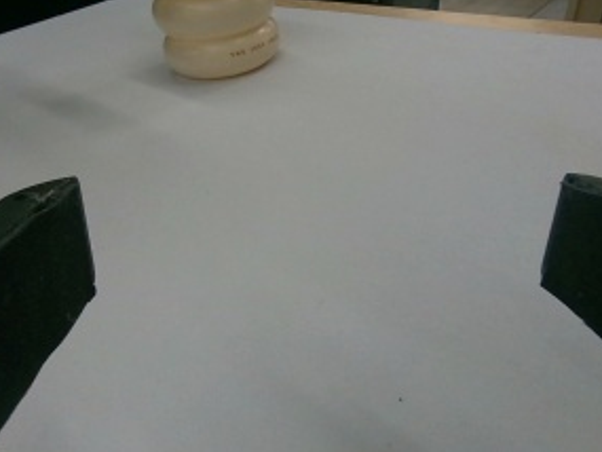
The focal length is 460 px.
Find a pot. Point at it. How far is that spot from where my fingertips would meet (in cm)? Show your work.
Where the fingertips would meet: at (320, 227), depth: about 11.2 cm
Pot: at (218, 20), depth: about 35.2 cm
Ahead = object depth - fingertip depth = 35.2 - 11.2 = 24.0 cm
Right of the fingertips: about -5.9 cm
Down from the fingertips: about -14.5 cm
Straight-line distance = sqrt(ahead^2 + right^2 + down^2) = sqrt(24.0^2 + (-5.9)^2 + (-14.5)^2) = 28.7 cm
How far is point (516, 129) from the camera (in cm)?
26.4
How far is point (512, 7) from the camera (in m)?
2.58
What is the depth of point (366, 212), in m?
0.22
